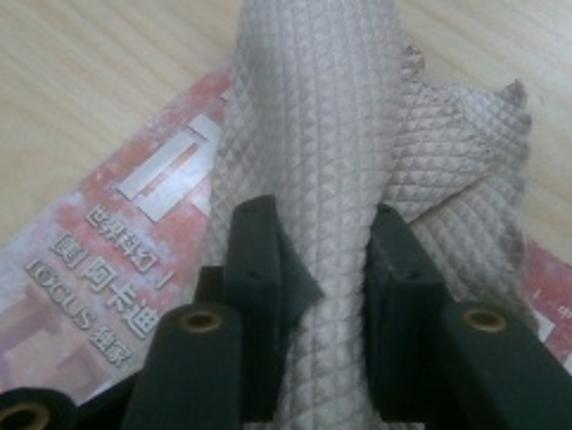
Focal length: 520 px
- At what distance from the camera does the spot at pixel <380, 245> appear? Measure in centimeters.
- approx. 7.8 cm
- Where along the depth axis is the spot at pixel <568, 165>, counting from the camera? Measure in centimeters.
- approx. 13.7 cm
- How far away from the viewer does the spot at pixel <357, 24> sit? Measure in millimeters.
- approx. 94 mm
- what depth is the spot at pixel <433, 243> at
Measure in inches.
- approx. 3.9 in
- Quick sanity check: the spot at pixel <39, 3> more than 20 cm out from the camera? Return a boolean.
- false
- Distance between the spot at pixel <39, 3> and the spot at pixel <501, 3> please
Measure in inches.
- approx. 5.7 in
